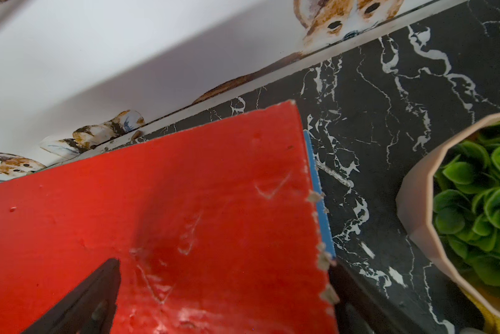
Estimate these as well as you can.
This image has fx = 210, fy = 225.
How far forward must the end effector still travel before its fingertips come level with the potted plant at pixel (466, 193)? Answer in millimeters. About 66 millimeters, forward only.
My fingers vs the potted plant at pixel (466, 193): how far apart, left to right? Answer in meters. 0.181 meters to the right to line up with the potted plant at pixel (466, 193).
